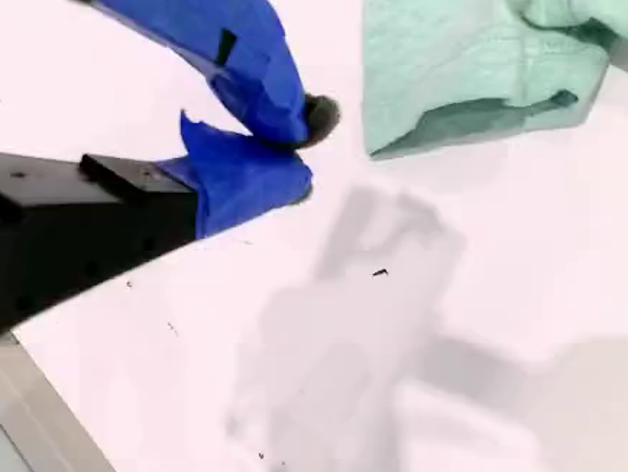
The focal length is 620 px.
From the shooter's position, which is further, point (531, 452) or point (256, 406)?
point (256, 406)

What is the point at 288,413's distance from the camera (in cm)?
22.0

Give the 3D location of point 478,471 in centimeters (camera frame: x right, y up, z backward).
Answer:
(4.5, -6.9, -17.4)

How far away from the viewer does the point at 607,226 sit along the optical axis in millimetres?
153

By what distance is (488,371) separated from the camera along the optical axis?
17.2 centimetres

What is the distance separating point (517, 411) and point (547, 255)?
46mm

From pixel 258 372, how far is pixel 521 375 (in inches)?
3.92

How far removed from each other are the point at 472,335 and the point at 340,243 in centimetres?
5.6

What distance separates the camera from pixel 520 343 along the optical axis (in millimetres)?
166

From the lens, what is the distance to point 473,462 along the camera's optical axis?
0.174 m

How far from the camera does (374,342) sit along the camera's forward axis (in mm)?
198

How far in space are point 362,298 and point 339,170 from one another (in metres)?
0.048

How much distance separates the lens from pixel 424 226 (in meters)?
0.187

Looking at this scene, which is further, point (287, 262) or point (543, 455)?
point (287, 262)

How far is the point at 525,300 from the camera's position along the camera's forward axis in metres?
0.165

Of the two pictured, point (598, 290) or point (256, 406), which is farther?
point (256, 406)

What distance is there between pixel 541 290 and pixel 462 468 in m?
0.059

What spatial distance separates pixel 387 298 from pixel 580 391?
0.203 feet

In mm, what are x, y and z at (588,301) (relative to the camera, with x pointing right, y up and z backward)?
(69, -18, -155)

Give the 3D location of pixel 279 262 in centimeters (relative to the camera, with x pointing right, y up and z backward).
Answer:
(-1.2, -1.0, -22.7)

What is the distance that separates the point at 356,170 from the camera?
205mm
